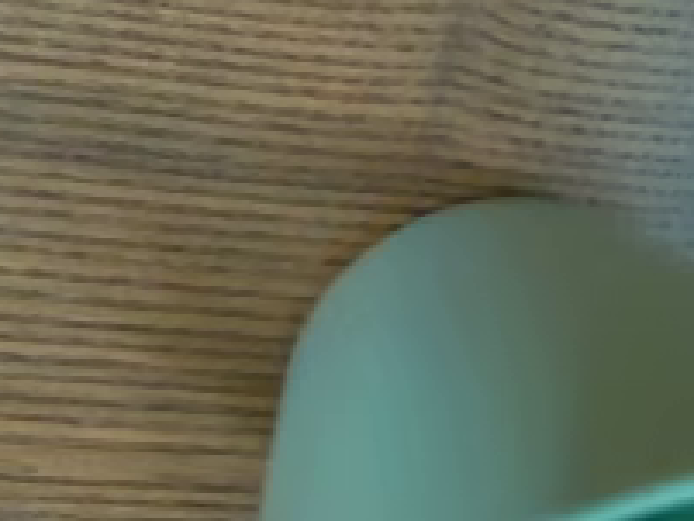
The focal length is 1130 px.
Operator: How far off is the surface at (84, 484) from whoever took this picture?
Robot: 15.2 cm.
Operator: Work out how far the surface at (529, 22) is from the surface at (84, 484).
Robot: 8.5 cm.
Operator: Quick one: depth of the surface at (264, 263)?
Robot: 14.5 cm.
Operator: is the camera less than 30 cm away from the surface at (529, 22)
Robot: Yep.
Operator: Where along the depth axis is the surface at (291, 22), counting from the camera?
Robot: 13.5 cm.
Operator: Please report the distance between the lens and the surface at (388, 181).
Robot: 14.4 cm.
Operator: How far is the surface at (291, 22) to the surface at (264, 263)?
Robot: 3.1 cm.
